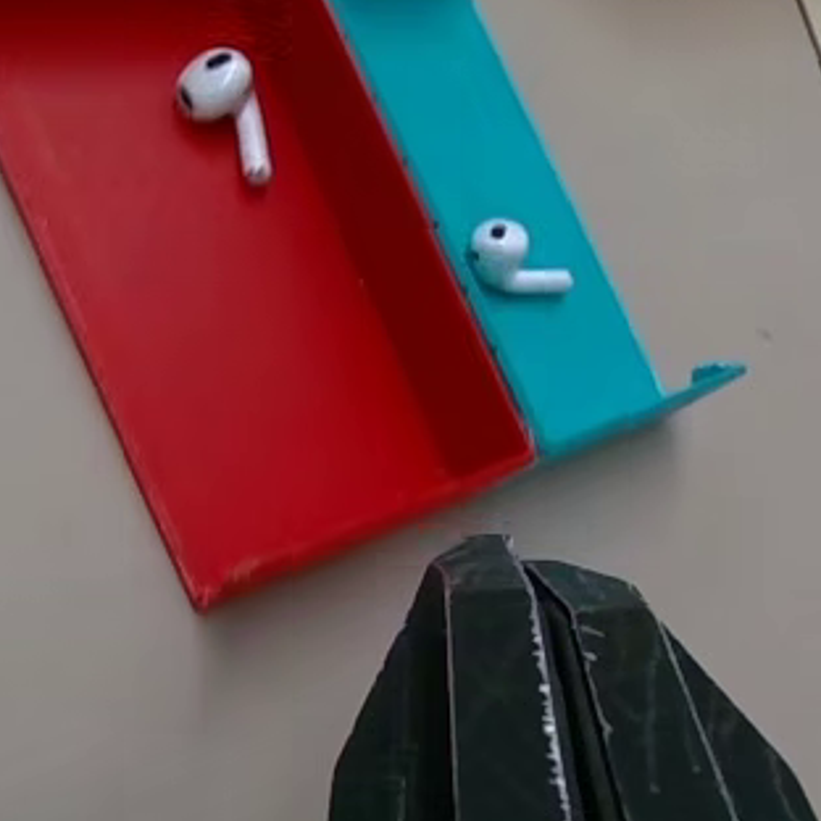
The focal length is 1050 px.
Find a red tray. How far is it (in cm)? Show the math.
Position in the image: (306, 393)
Edges: (46, 266), (376, 121)
Apparent span = √((376 - 46)² + (266 - 121)²) = 360 px
True span ≈ 7.6 cm
Depth = focal length × true span / apparent span = 1050 × 7.6 / 360 = 22.2 cm
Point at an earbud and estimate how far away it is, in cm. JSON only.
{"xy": [217, 88], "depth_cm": 22.7}
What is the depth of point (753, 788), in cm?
6.6
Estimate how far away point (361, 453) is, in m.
0.23
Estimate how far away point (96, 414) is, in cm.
21.1
